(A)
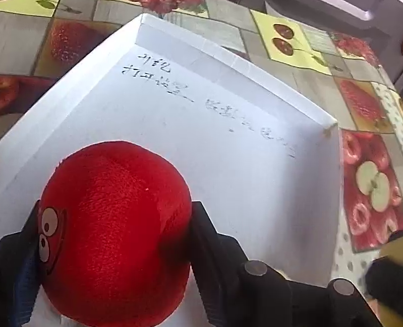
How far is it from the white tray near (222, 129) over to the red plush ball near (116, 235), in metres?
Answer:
0.229 m
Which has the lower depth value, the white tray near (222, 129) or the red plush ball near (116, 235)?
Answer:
The red plush ball
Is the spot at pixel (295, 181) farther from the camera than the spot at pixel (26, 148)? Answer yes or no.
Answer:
Yes
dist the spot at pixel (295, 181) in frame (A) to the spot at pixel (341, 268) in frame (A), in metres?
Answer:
0.102 m
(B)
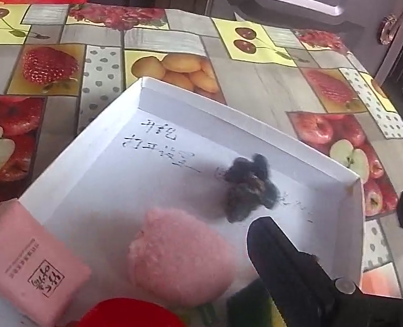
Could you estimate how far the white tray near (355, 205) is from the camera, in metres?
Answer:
0.272 m
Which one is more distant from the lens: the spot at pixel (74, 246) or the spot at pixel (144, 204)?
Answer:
The spot at pixel (144, 204)
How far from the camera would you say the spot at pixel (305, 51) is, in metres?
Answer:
0.504 m
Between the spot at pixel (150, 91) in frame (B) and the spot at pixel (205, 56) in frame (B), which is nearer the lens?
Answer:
The spot at pixel (150, 91) in frame (B)
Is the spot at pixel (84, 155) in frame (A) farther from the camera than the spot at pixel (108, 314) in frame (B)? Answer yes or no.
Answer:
No
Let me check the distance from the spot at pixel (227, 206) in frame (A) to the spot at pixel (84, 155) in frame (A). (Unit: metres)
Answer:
0.184 m
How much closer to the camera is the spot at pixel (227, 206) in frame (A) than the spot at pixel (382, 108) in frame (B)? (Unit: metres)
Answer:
0.180 m
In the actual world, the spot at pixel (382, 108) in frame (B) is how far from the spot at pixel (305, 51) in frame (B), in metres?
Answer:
0.168 m
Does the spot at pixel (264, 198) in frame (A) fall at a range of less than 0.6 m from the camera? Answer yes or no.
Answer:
Yes
